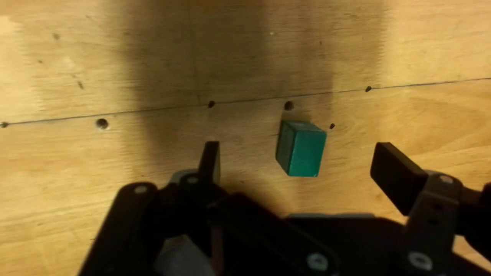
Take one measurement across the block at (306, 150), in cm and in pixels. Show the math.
Physical span ~ 4.2 cm
Opposite edges: (277, 145), (323, 153)
Span in pixels = sqrt((323 - 277)**2 + (153 - 145)**2) = 47 px
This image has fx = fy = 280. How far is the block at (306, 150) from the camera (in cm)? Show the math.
Distance = focal length * physical span / span in pixels = 280 * 4.2 / 47 = 25.0 cm
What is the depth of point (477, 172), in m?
0.307
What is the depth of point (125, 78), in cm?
22.1
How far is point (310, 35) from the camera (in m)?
0.236
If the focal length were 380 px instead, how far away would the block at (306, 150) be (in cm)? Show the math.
Distance = focal length * physical span / span in pixels = 380 * 4.2 / 47 = 34.0 cm
